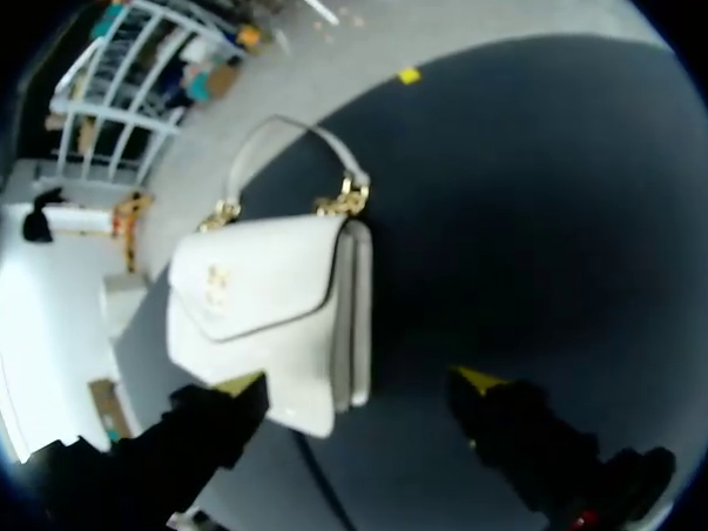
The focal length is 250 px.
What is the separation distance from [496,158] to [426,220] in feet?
0.219

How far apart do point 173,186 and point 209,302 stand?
8.345ft

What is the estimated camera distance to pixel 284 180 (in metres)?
0.214

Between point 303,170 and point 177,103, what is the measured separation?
2782mm

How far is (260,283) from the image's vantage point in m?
0.143

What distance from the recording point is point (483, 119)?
139mm

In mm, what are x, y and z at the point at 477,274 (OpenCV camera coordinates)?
(77, 5, 143)

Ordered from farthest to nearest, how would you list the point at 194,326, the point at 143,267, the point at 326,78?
1. the point at 143,267
2. the point at 326,78
3. the point at 194,326

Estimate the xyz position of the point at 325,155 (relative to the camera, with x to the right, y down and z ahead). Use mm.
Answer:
(-24, -92, 195)

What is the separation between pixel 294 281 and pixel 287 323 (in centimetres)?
2.4

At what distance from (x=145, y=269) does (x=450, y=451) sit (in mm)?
3285

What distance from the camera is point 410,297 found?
0.162 meters

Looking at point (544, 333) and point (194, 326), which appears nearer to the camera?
point (544, 333)

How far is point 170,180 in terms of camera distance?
195.1cm

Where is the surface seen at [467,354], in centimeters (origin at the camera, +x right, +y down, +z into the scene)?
(7.4, 5.7, 14.3)

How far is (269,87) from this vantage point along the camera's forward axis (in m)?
1.372

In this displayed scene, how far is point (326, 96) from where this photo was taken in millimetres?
1164

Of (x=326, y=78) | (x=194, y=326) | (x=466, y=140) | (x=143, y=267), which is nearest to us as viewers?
(x=466, y=140)

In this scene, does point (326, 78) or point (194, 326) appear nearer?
point (194, 326)

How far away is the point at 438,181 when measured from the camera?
0.155m

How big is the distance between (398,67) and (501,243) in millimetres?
1347

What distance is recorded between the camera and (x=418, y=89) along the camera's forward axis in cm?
16.0
